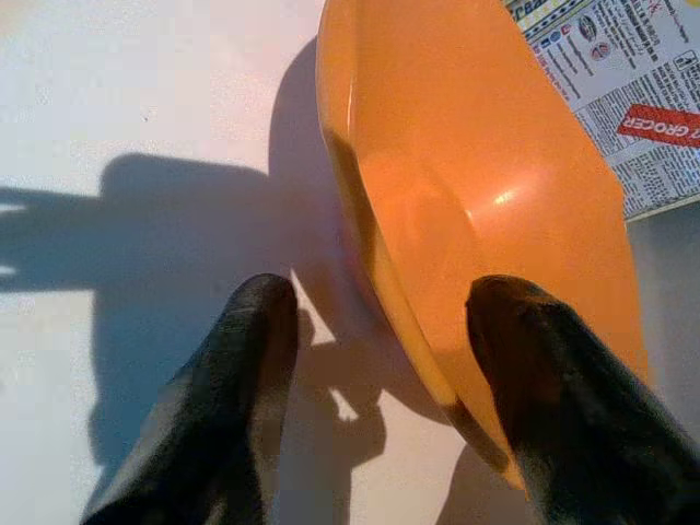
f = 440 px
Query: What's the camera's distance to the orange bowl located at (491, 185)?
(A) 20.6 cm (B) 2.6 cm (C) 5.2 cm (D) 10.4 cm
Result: (A) 20.6 cm
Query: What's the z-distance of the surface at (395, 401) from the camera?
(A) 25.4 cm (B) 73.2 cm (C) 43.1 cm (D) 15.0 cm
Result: (D) 15.0 cm
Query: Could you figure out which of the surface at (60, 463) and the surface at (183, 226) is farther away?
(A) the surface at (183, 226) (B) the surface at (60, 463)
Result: (A) the surface at (183, 226)
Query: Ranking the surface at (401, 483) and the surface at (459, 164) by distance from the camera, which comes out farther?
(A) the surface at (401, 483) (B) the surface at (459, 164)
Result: (B) the surface at (459, 164)
